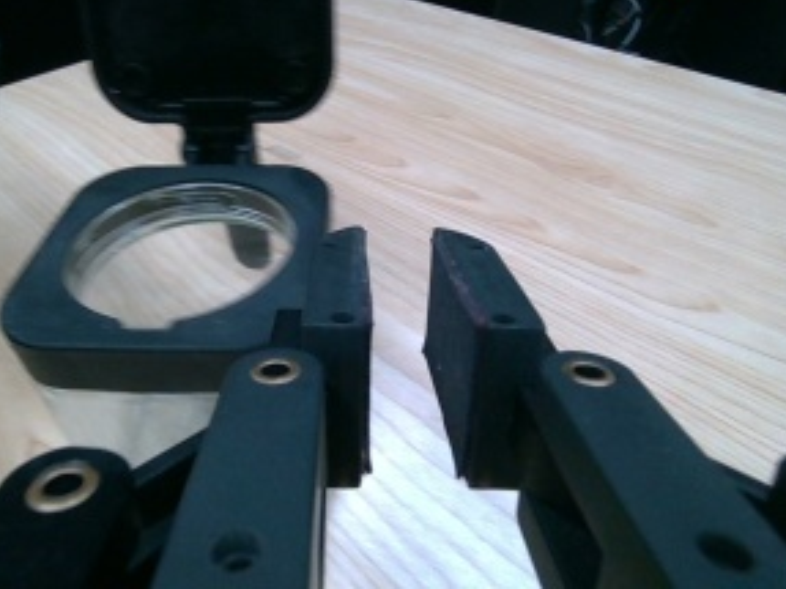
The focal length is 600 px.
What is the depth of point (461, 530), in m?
0.172
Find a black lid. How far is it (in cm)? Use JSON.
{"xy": [204, 1], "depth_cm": 16.5}
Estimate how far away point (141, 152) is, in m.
0.354
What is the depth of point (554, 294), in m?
0.248
